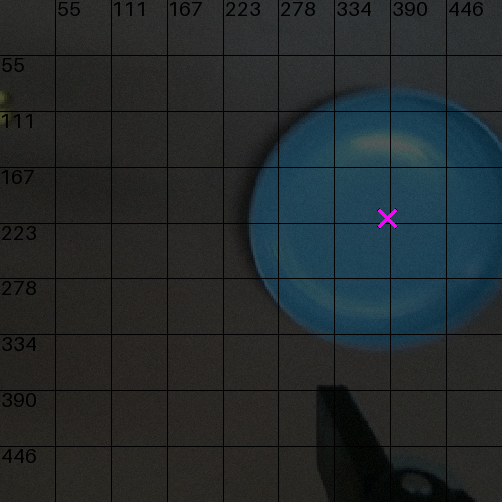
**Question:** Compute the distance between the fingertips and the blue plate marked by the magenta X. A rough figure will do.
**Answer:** I estimate 0.34 metres.

